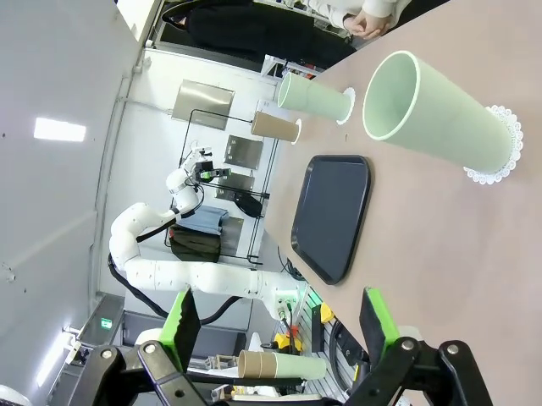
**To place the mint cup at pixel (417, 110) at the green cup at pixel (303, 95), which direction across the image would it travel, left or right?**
left

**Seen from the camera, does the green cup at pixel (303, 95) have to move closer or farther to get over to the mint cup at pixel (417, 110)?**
closer

